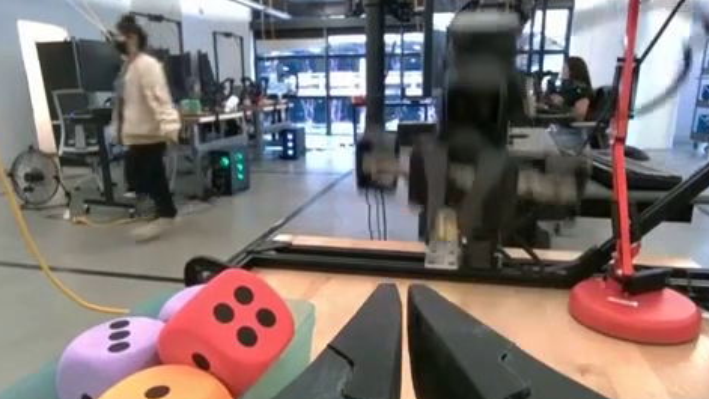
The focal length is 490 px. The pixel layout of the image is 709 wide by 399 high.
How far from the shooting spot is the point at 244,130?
204.70 inches

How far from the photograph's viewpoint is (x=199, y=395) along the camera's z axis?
0.328 metres

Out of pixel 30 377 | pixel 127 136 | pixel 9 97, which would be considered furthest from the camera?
pixel 9 97

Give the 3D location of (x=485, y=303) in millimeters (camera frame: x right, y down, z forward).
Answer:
(174, 138, 644)

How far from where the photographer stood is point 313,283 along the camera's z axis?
71.9 centimetres

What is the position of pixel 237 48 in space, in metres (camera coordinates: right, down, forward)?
(-1.323, -1.693, 5.544)

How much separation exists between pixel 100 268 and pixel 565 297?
2.924 m

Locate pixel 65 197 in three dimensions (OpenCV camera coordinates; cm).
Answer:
(-269.9, -1.3, 453.5)

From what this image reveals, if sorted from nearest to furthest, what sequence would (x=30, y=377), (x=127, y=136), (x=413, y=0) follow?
1. (x=30, y=377)
2. (x=413, y=0)
3. (x=127, y=136)

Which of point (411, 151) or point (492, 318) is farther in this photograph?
point (492, 318)

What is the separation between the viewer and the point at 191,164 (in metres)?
4.449

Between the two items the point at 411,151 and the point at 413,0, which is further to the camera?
the point at 413,0

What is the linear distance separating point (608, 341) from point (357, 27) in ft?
16.908

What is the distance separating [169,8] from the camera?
532.0cm

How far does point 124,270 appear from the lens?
2.894 metres

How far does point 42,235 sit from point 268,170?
2.453 meters

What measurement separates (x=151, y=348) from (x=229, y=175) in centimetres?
442.3

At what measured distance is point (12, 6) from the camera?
508.9 cm

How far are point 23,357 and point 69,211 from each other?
2.382 m

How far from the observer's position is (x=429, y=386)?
0.085 meters

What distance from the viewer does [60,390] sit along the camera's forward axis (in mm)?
382

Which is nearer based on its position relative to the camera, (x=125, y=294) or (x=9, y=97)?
(x=125, y=294)

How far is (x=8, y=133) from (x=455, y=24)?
604.9 centimetres
